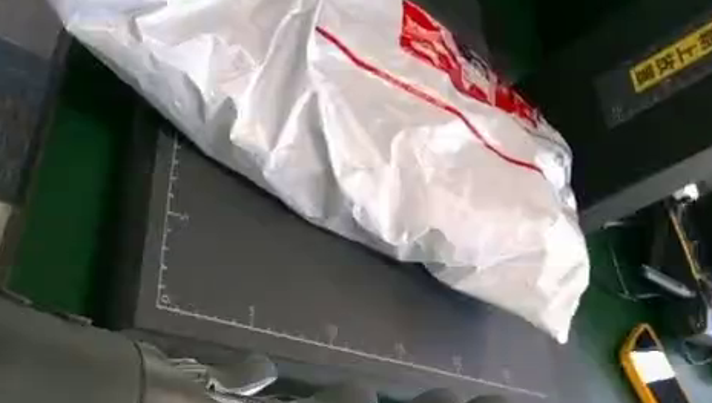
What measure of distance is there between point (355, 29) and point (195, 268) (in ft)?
0.525

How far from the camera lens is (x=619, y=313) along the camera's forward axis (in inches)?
27.07

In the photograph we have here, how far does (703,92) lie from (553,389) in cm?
23.5

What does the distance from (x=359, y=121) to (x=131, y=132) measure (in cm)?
12.4

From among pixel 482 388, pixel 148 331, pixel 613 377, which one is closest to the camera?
pixel 148 331

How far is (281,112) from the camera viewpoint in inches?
12.43

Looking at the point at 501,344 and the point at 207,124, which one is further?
the point at 501,344

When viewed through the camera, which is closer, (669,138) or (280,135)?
(280,135)

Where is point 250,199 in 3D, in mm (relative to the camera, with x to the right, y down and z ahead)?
(-56, -1, 355)

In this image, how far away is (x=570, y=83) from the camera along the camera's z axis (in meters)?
0.560

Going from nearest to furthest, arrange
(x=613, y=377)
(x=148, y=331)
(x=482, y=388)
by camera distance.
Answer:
(x=148, y=331) → (x=482, y=388) → (x=613, y=377)

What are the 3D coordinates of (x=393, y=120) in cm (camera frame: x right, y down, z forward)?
(2.0, -4.4, 35.9)

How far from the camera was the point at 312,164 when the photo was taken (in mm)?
335

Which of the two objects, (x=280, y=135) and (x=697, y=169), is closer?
(x=280, y=135)

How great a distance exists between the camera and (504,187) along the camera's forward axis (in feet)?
1.244

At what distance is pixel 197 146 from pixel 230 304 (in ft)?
0.286

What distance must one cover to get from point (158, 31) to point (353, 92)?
4.37 inches

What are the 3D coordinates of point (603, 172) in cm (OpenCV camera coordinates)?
(19.1, -2.2, 51.3)

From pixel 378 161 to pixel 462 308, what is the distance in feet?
0.487

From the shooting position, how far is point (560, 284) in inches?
15.06

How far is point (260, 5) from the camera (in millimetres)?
305

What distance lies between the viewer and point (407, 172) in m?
0.354

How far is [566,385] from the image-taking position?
493 mm
